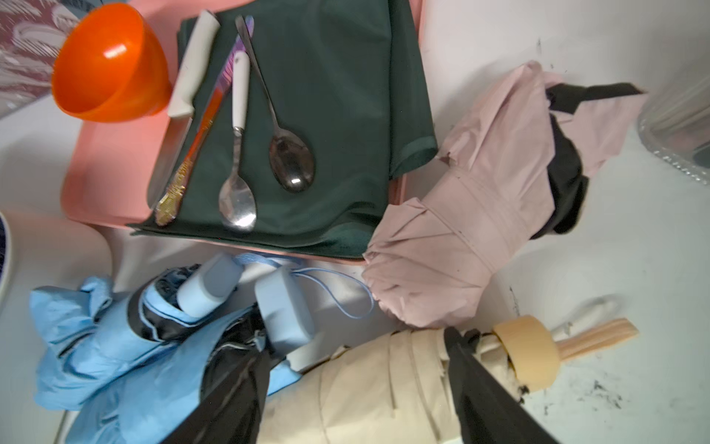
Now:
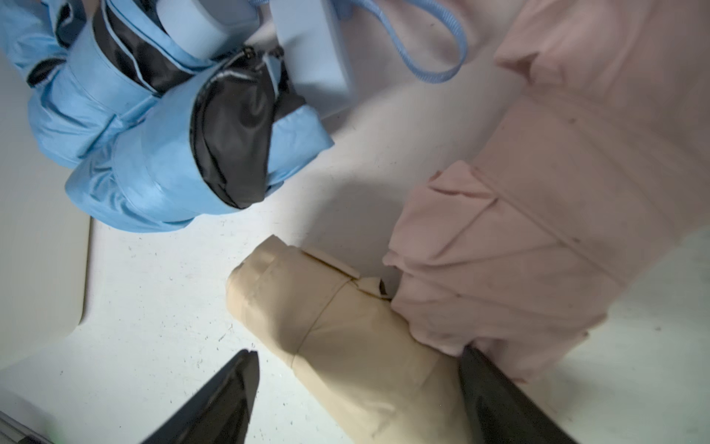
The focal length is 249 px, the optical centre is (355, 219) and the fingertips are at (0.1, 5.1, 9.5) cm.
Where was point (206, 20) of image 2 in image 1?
[208, 298]
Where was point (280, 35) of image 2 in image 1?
[262, 311]
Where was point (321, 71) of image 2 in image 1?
[289, 333]
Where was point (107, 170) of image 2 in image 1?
[113, 419]
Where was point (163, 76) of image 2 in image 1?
[172, 331]
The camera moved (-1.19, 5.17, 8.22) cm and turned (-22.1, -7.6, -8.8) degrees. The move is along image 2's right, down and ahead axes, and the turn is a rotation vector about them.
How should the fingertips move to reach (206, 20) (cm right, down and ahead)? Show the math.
Same point in image 1: (208, 298)
Lens distortion: small, but non-square pixels can throw off triangulation
Estimated depth ≈ 11.4 cm
Right of the camera ≈ -6.9 cm
Down from the camera ≈ -8.5 cm
From the fingertips = (right, down, depth) - fingertips = (-6.9, -8.5, 11.4) - (0.1, 5.1, 9.5) = (-7.0, -13.6, 1.9) cm
Would closing now pinch that exact spot? no
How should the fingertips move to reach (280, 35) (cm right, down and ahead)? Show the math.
Same point in image 1: (262, 311)
Lens distortion: small, but non-square pixels can throw off triangulation
Estimated depth ≈ 10.2 cm
Right of the camera ≈ -3.1 cm
Down from the camera ≈ -7.0 cm
From the fingertips = (right, down, depth) - fingertips = (-3.1, -7.0, 10.2) - (0.1, 5.1, 9.5) = (-3.2, -12.1, 0.7) cm
Would closing now pinch that exact spot? no
